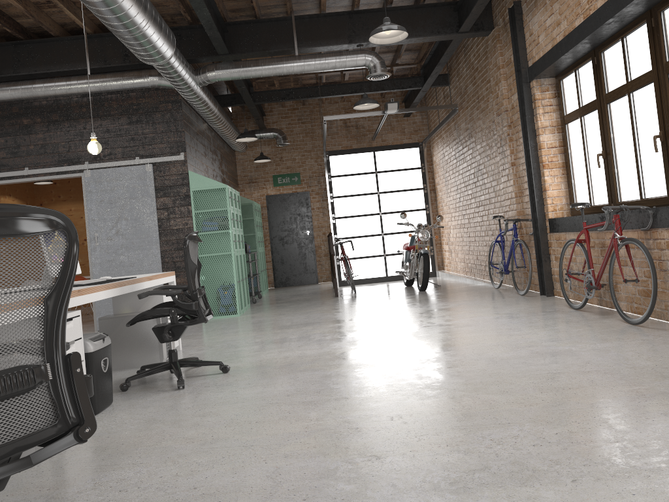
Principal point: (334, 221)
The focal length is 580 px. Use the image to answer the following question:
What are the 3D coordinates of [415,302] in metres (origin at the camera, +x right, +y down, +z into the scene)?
(1.07, 1.06, 7.62)

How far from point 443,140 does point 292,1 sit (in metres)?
4.96

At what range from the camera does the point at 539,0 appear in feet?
21.1

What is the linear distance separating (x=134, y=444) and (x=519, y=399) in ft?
6.41

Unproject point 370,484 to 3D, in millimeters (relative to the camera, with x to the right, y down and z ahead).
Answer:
(131, 966, 2132)

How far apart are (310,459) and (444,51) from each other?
7.73m

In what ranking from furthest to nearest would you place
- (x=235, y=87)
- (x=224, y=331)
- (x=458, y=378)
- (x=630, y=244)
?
1. (x=235, y=87)
2. (x=224, y=331)
3. (x=630, y=244)
4. (x=458, y=378)

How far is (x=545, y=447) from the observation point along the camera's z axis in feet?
7.57

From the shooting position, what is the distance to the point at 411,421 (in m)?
2.79

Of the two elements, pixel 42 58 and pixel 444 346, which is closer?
pixel 444 346

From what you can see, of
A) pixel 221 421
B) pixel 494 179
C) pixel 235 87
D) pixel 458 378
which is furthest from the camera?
pixel 235 87

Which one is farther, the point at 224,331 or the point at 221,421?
the point at 224,331

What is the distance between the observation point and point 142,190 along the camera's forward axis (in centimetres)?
804

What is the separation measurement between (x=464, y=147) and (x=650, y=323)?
599cm

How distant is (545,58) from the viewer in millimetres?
6394

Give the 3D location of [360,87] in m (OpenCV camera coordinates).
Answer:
(0.49, -2.50, 10.76)

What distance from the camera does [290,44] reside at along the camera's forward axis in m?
7.96

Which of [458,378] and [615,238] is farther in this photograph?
[615,238]

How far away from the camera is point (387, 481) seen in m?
2.14

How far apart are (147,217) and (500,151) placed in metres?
5.00

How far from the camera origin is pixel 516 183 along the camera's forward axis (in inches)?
303

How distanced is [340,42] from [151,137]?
116 inches

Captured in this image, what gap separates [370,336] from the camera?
5335mm
